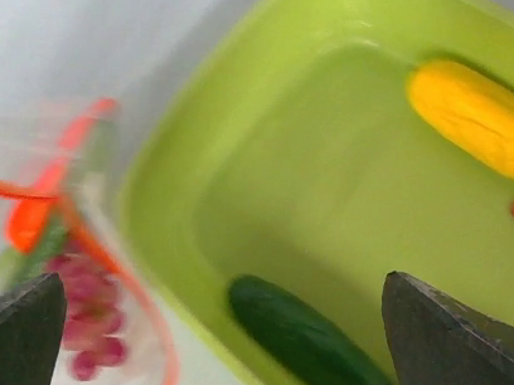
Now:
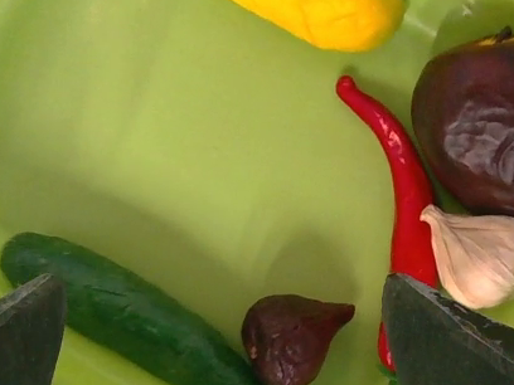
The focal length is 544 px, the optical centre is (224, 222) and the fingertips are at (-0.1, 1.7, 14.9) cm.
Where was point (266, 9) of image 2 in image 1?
[470, 143]
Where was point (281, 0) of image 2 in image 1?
[486, 138]
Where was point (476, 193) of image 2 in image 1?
out of view
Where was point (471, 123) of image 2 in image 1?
out of view
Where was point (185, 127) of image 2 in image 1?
[385, 218]
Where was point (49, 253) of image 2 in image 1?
[271, 291]
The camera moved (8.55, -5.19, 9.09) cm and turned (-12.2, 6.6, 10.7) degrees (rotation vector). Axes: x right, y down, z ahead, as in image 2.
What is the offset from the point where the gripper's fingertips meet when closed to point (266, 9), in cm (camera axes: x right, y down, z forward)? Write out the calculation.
Same point in image 1: (470, 143)
Lens distortion: small
Without the rotation = (470, 143) rotated by (12.2, -6.6, -10.7) degrees = (381, -15)
Parallax in x = 381 − 266 = 115 px
Pixels from centre = 381 − 224 = 157 px
Depth = (focal length × move right − pixels from centre × move ahead) / parallax = (544 × 8.55 − 157 × 9.09) / 115 = (4651.2 − 1427.13) / 115 = 3224.07 / 115 = 28.0 cm
Right of the camera ≈ 2.1 cm
Down from the camera ≈ -11.1 cm
Offset = (right, down, depth) − fingertips = (2.1, -11.1, 28.0) − (-0.1, 1.7, 14.9) = (2.2, -12.8, 13.1) cm
Between the fingers? no
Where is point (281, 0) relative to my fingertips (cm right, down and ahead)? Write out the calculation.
Same point in image 1: (486, 138)
Lens distortion: small
Without the rotation = (486, 138) rotated by (12.2, -6.6, -10.7) degrees = (396, -23)
Parallax in x = 396 − 281 = 115 px
Pixels from centre = 396 − 224 = 172 px
Depth = (focal length × move right − pixels from centre × move ahead) / parallax = (544 × 8.55 − 172 × 9.09) / 115 = (4651.2 − 1563.48) / 115 = 3087.72 / 115 = 26.8 cm
Right of the camera = (x − centre x) × depth / focal length = (281 − 224) × 26.8 / 544 = 2.8 cm
Down from the camera = (y − centre y) × depth / focal length = (0 − 222) × 26.8 / 544 = -10.9 cm
Offset = (right, down, depth) − fingertips = (2.8, -10.9, 26.8) − (-0.1, 1.7, 14.9) = (2.9, -12.6, 11.9) cm
Between the fingers? no
